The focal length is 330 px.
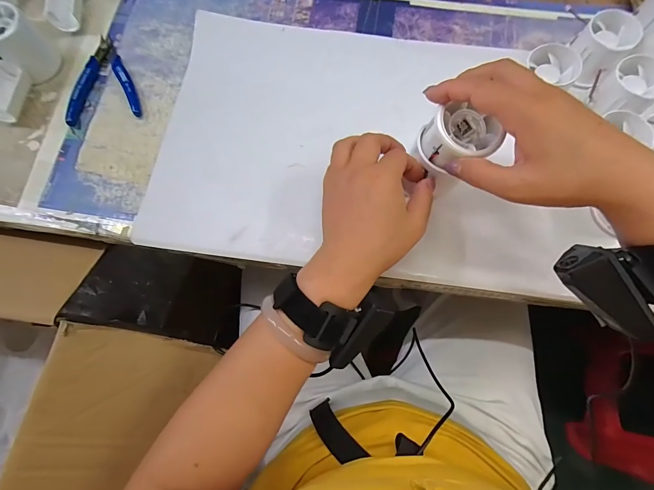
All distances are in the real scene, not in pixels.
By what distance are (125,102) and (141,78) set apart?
1.48 inches

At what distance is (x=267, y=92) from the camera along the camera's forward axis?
0.379m

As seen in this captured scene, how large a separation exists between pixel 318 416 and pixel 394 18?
1.559 feet

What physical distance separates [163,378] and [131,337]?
5.2 cm

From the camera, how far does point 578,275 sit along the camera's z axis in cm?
22.0

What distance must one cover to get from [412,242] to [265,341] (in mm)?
138

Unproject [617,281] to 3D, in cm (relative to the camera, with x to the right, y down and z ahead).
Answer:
(18.8, 2.4, 21.5)

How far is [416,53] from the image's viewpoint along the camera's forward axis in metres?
0.393

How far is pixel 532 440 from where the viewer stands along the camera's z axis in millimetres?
393

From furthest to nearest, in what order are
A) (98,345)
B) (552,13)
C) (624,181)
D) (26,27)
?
1. (552,13)
2. (26,27)
3. (98,345)
4. (624,181)

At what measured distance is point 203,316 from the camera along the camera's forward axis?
2.481 feet

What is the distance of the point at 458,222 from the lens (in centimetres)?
33.6

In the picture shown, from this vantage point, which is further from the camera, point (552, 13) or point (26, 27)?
point (552, 13)

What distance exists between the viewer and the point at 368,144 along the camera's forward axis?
28.2 cm

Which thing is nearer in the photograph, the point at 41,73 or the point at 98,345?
the point at 98,345

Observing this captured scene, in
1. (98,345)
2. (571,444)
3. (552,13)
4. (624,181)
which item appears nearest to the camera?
(624,181)

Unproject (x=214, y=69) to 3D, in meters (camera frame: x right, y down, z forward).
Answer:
(-0.131, -0.204, 0.386)

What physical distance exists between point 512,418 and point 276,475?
0.929 feet

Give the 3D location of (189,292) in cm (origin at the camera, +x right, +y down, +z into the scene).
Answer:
(-30.9, 10.6, 74.4)

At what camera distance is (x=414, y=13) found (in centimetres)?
41.3

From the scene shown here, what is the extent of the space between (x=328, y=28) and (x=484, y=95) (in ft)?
0.859

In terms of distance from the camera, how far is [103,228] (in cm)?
33.5

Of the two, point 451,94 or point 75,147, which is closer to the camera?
point 451,94
